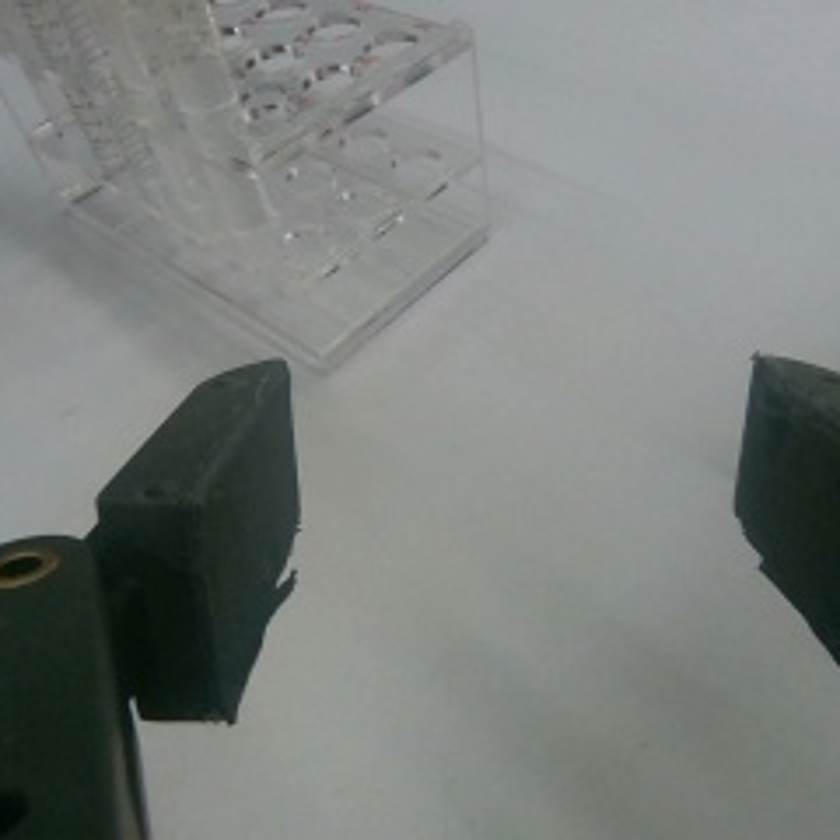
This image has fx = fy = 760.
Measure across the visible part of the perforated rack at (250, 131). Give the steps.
Actual size ~ 17.4 cm
Edge pixels: (54, 185), (484, 185)
Size in pixels = 484 - 54 = 430 px
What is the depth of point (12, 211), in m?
0.302
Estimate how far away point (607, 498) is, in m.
0.196
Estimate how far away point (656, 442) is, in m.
0.206
